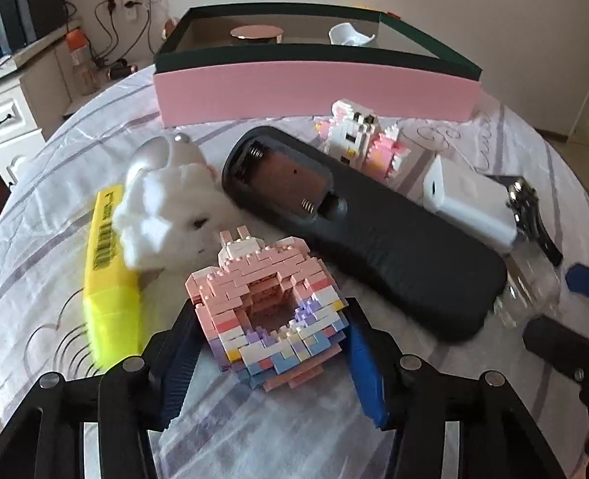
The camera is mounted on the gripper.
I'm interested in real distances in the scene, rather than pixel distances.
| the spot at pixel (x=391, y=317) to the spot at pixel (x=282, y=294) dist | 2 inches |
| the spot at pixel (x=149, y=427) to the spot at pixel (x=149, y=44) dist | 53 inches |
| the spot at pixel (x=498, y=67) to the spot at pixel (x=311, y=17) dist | 71 inches |
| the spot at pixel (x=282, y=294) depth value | 4 inches |
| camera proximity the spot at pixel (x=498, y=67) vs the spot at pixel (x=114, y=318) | the spot at pixel (x=114, y=318) |
